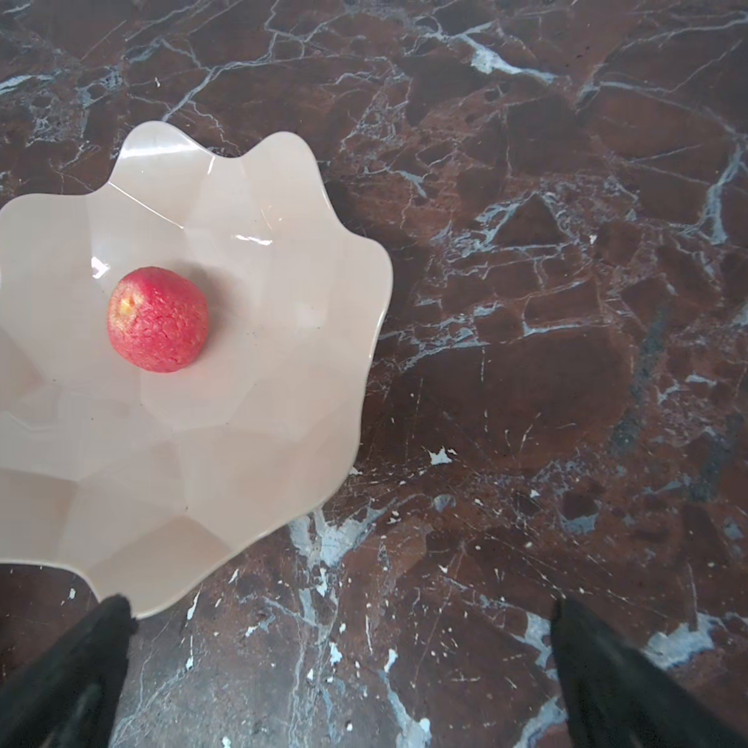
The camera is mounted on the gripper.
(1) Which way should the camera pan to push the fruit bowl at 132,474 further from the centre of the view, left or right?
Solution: Right.
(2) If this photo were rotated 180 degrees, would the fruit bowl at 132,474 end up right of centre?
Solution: Yes.
